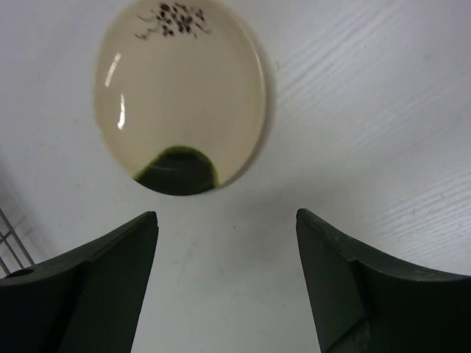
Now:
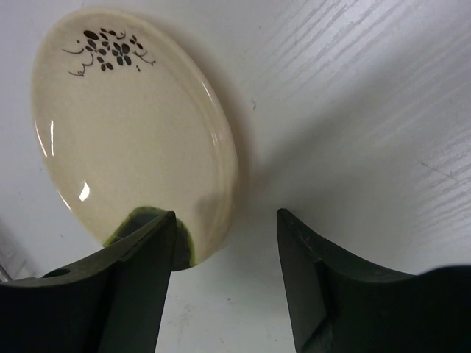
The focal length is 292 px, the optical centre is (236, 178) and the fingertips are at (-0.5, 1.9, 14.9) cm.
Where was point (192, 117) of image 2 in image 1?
[234, 73]
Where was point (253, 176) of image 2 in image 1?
[272, 122]
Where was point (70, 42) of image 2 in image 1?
[145, 10]
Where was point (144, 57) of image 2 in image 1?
[203, 28]
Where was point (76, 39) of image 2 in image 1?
[151, 9]
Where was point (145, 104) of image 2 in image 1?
[194, 63]
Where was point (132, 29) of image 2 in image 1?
[202, 5]
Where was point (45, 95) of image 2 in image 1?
[107, 50]
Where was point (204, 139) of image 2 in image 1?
[242, 95]
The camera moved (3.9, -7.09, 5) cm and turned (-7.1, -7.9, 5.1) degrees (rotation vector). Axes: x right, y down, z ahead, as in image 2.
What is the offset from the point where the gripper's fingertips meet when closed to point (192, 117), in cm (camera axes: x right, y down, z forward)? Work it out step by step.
In image 1: (234, 73)
Lens distortion: small
Corrected for the turn = (234, 73) rotated by (7.1, 7.9, -5.1) degrees = (264, 28)
Parallax in y = 28 - 117 = -89 px
Pixels from centre = 28 - 178 = -150 px
Depth = (focal length · move down - pixels from centre · move ahead) / parallax = (292 · (-7.09) - (-150) · 5) / (-89) = (-2070.28 - (-750)) / (-89) = -1320.28 / (-89) = 14.8 cm
Right of the camera = (x - centre x) · depth / focal length = (192 - 236) · 14.8 / 292 = -2.2 cm
Down from the camera = (y - centre y) · depth / focal length = (117 - 178) · 14.8 / 292 = -3.1 cm
From the fingertips = (right, down, depth) - fingertips = (-2.2, -3.1, 14.8) - (-0.5, 1.9, 14.9) = (-1.7, -5.0, -0.1) cm
Between the fingers? no
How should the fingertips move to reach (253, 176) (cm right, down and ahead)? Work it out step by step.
In image 1: (272, 122)
Lens distortion: small
Corrected for the turn = (272, 122) rotated by (7.1, 7.9, -5.1) degrees = (309, 76)
Parallax in y = 76 - 176 = -100 px
Pixels from centre = 76 - 178 = -102 px
Depth = (focal length · move down - pixels from centre · move ahead) / parallax = (292 · (-7.09) - (-102) · 5) / (-100) = (-2070.28 - (-510)) / (-100) = -1560.28 / (-100) = 15.6 cm
Right of the camera = (x - centre x) · depth / focal length = (253 - 236) · 15.6 / 292 = 0.9 cm
Down from the camera = (y - centre y) · depth / focal length = (176 - 178) · 15.6 / 292 = -0.1 cm
From the fingertips = (right, down, depth) - fingertips = (0.9, -0.1, 15.6) - (-0.5, 1.9, 14.9) = (1.4, -2.0, 0.7) cm
Between the fingers? no
